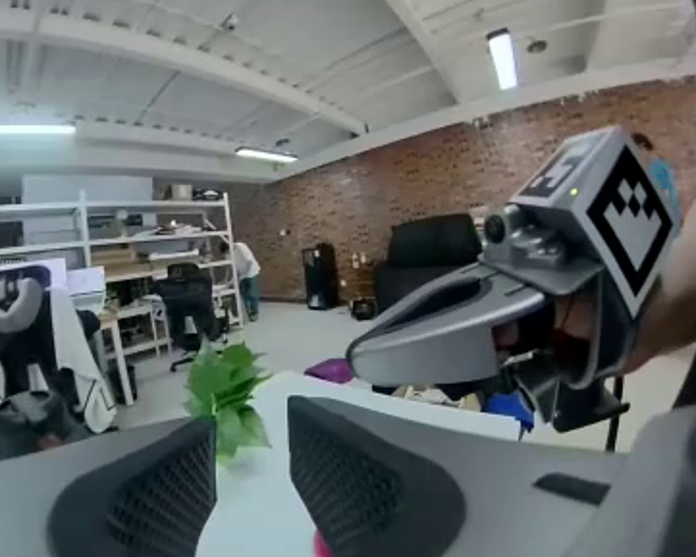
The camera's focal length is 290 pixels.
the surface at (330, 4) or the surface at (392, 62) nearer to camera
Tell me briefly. The surface at (330, 4), I think.
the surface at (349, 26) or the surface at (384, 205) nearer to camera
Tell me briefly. The surface at (349, 26), I think.
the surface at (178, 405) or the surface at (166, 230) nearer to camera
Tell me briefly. The surface at (178, 405), I think.
